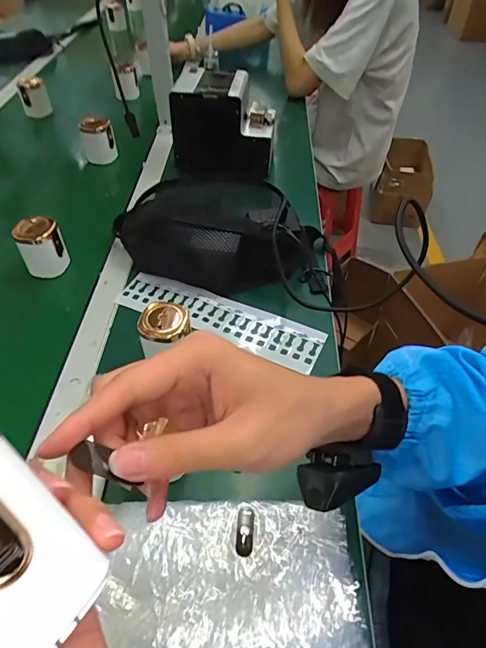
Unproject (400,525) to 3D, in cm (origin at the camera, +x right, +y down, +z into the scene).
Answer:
(15.8, 20.2, 43.9)

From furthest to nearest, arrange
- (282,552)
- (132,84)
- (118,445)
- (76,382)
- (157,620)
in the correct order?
(132,84)
(76,382)
(282,552)
(157,620)
(118,445)

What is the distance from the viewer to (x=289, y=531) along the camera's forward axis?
388mm

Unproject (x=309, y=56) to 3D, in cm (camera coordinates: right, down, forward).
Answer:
(16.9, -67.7, 110.9)

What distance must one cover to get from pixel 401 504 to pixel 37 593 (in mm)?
393

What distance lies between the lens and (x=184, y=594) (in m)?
0.351

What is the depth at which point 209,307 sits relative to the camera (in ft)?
2.000

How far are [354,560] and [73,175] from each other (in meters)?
1.162

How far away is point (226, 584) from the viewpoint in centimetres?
35.7

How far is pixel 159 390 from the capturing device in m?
0.219

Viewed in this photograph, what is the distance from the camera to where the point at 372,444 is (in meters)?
0.293

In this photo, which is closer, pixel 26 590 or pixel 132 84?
pixel 26 590

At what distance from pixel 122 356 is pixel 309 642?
353 millimetres

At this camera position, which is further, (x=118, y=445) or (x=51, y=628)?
(x=118, y=445)

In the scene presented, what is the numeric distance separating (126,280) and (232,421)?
472 millimetres

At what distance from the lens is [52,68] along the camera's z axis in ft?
4.812

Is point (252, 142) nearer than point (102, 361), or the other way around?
point (102, 361)

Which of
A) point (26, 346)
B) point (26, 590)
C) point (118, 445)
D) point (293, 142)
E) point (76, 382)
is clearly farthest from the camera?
point (293, 142)

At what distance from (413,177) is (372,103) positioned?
0.908m

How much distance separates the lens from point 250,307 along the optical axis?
60.7cm

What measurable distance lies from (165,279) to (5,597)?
53.6cm

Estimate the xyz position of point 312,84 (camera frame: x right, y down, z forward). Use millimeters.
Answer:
(188, -648, 1182)

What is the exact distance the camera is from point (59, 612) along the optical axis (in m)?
0.137
